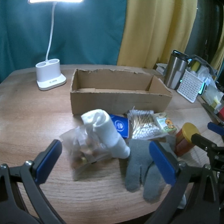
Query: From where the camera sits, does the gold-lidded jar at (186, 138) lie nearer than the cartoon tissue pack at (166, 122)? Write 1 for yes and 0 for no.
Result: 1
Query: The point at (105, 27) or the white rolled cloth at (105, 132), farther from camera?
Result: The point at (105, 27), it's more distant.
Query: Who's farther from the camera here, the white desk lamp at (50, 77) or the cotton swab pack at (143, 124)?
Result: The white desk lamp is the farther one.
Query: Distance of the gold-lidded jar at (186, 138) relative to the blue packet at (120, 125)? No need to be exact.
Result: Looks like 14 cm.
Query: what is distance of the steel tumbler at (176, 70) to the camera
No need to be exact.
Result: I'd say 36 cm.
